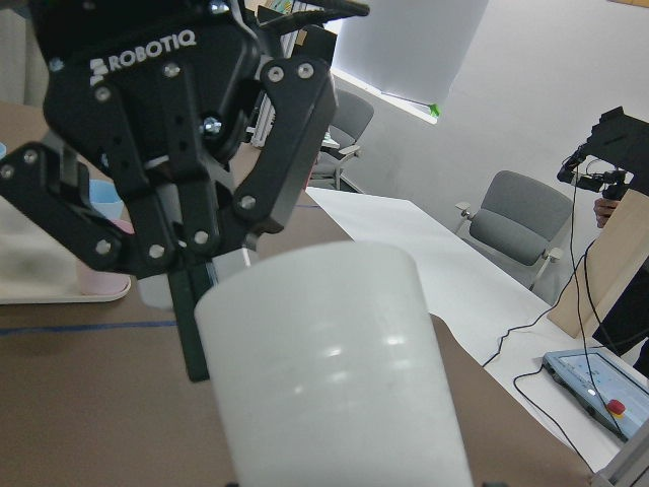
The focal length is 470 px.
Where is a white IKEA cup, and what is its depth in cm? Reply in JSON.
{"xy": [328, 375], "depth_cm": 11.8}
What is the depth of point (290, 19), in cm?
23.4
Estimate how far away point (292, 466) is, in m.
0.118
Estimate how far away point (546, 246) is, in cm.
251.8
